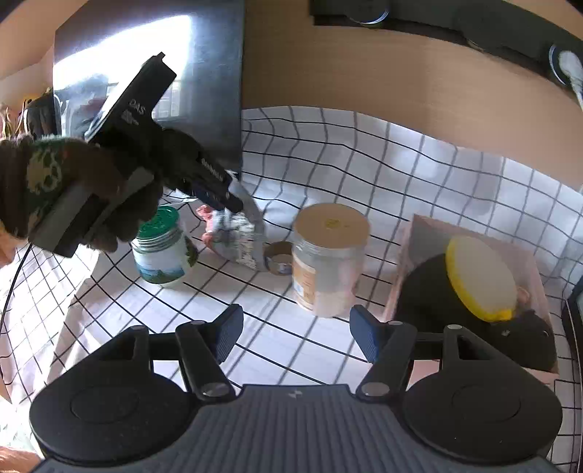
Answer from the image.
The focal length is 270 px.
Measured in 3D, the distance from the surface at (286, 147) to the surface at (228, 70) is 166mm.
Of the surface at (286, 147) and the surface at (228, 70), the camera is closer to the surface at (228, 70).
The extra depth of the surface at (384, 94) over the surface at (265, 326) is 54mm.
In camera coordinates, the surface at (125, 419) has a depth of 40mm.
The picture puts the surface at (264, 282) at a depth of 319mm.
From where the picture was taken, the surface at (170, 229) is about 291mm away.
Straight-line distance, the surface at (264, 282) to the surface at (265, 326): 62mm.
